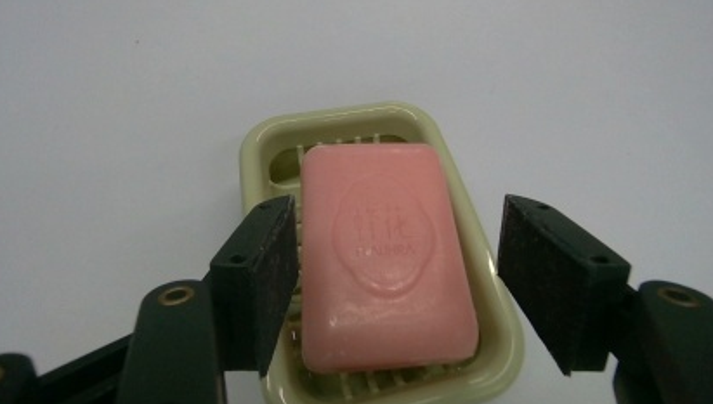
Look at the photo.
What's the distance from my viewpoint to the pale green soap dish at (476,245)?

Around 137 millimetres.

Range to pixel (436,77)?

I'd say 222 millimetres.

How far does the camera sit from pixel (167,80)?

Pixel (167,80) sits about 210 millimetres away.

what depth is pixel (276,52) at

Estimated at 226 millimetres.

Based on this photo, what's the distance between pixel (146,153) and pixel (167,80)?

approx 51 millimetres

